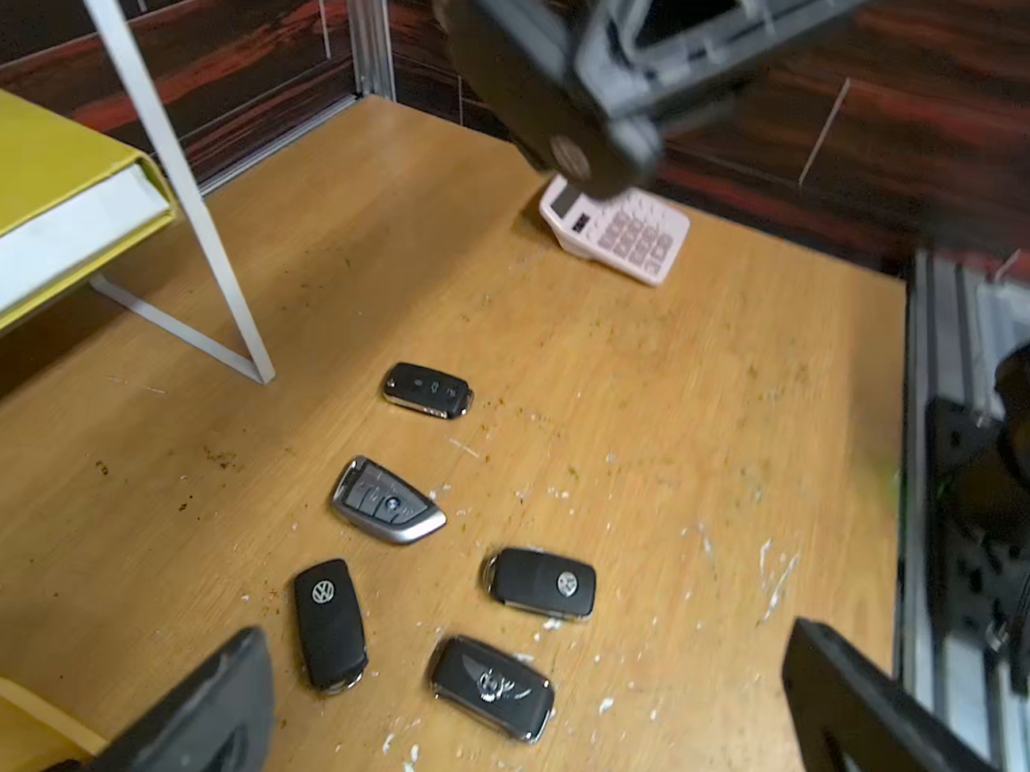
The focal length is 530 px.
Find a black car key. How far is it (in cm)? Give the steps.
Pixel: (331, 631)
Edge pixels: (299, 633), (362, 621)
Size in the image = √((362 − 299)² + (633 − 621)²) = 64 px
Real size ≈ 3.5 cm
Depth = focal length × real size ÷ size in the image = 530 × 3.5 ÷ 64 = 29.0 cm
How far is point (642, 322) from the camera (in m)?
0.50
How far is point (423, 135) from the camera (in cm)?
68.8
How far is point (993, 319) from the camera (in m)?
0.54
